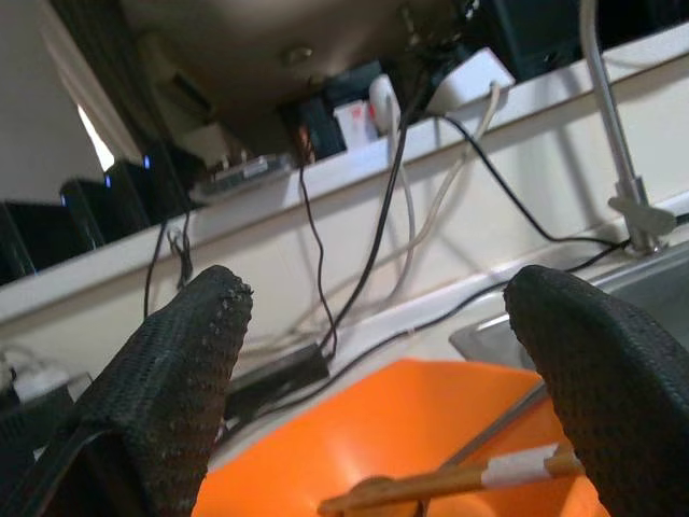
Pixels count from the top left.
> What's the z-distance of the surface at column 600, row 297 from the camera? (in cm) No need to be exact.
I'd say 8 cm.
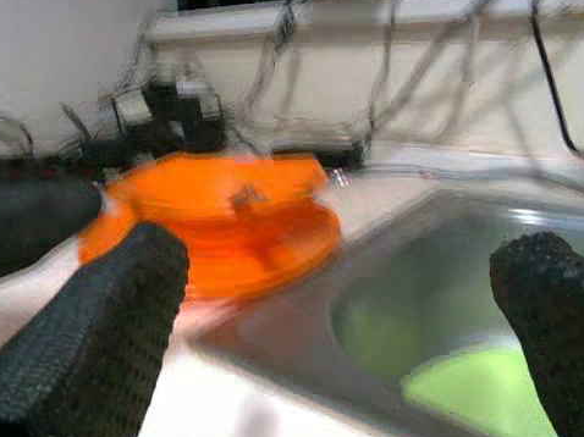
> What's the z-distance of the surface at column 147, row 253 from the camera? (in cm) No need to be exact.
I'd say 9 cm.
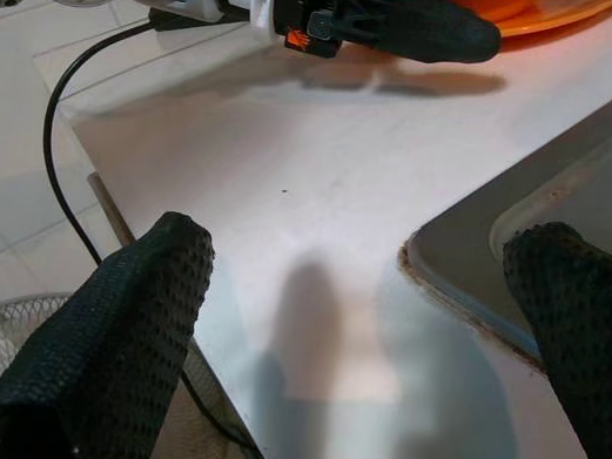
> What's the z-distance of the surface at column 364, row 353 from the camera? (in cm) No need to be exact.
I'd say 13 cm.
